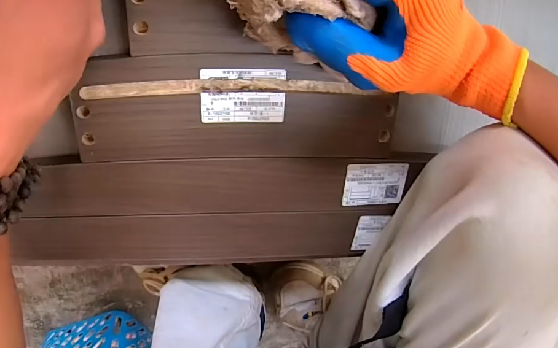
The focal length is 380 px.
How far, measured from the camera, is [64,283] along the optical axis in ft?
1.651

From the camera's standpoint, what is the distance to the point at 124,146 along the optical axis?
0.871 feet

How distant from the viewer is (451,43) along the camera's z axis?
0.664ft

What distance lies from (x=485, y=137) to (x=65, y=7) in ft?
0.815

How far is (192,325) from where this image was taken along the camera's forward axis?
12.33 inches

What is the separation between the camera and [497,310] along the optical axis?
0.190 meters

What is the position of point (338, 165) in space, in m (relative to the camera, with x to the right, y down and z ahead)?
(0.050, -0.007, 0.313)

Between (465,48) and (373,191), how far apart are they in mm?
155

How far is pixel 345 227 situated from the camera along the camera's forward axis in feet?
1.137

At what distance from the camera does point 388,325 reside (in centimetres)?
24.7

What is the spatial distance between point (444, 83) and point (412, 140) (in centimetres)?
9.1

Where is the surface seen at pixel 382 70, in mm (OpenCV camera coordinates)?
(61, -59, 206)

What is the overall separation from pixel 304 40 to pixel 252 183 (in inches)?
5.45

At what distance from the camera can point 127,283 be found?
1.731ft

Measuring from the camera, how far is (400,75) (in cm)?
20.9

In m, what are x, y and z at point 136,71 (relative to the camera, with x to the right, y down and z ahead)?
(-0.096, -0.074, 0.245)
